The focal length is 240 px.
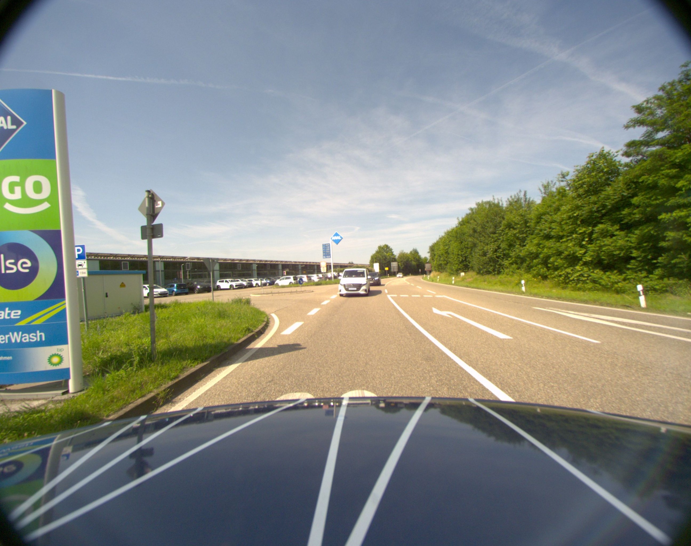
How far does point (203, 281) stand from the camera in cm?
3703

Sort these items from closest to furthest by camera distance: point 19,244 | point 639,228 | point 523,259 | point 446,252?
point 19,244
point 639,228
point 523,259
point 446,252

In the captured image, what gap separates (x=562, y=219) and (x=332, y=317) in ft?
62.4

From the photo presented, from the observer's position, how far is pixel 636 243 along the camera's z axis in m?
12.8

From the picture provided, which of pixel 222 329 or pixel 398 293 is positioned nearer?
pixel 222 329

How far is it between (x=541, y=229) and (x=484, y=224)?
364 inches

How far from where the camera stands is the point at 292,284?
3402cm

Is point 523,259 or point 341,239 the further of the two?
point 341,239

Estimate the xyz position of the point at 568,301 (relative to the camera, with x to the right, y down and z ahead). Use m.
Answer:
(12.31, 1.41, 13.47)

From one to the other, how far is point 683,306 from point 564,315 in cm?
569

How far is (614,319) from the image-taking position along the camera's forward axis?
27.8 ft

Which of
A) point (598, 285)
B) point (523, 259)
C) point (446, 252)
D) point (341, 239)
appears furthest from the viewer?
point (446, 252)

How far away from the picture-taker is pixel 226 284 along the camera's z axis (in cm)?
3656

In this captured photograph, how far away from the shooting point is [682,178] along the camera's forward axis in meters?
10.4

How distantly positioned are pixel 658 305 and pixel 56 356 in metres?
18.2

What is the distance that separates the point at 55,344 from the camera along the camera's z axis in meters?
2.99

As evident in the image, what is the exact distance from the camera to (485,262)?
2925 centimetres

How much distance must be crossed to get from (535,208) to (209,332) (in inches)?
1119

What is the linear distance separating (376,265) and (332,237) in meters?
32.0

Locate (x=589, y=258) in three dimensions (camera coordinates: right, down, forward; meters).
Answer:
(15.12, -1.08, 15.12)

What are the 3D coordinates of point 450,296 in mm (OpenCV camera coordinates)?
(6967, 1377, 16300)

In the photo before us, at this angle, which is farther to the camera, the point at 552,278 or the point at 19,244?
the point at 552,278

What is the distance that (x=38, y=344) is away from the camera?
295 centimetres
